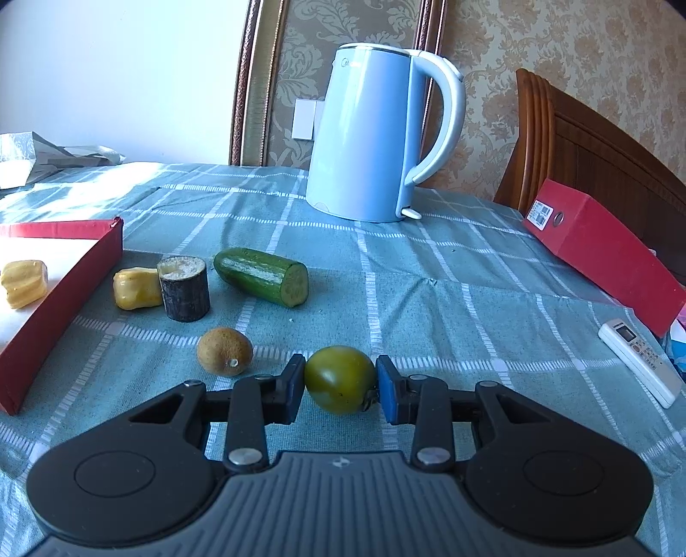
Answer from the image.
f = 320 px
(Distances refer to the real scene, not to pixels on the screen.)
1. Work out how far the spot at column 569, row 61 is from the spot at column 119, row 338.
Approx. 109.8 cm.
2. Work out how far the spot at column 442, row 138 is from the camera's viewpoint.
Approx. 33.7 cm.
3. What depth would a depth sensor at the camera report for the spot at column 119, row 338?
Approx. 17.2 cm.
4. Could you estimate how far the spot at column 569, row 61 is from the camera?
Approx. 55.5 cm.
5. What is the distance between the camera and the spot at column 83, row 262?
Approx. 17.8 cm.
